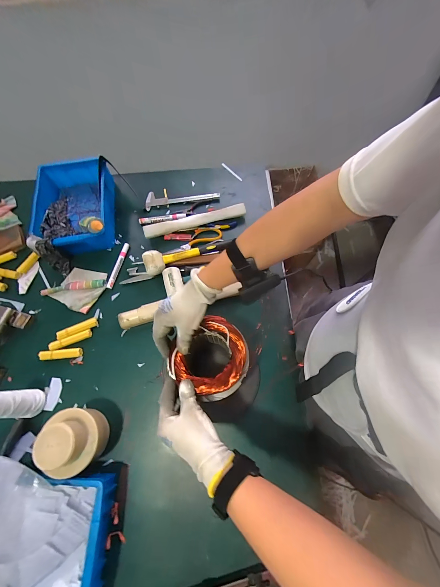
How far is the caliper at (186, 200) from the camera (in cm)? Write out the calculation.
Edge pixels: (144, 206), (219, 193)
Actual span parallel to the image plane ≈ 23.6 cm
Apparent span = √((219 − 144)² + (206 − 193)²) = 76 px
Focal length ≈ 240 px
Distance = focal length × actual span ÷ apparent span = 240 × 23.6 ÷ 76 = 74.5 cm
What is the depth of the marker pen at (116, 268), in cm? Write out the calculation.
Edge pixels: (128, 243), (108, 289)
Actual span parallel to the image plane ≈ 13.8 cm
Apparent span = √((128 − 108)² + (289 − 243)²) = 50 px
Distance = focal length × actual span ÷ apparent span = 240 × 13.8 ÷ 50 = 66.2 cm
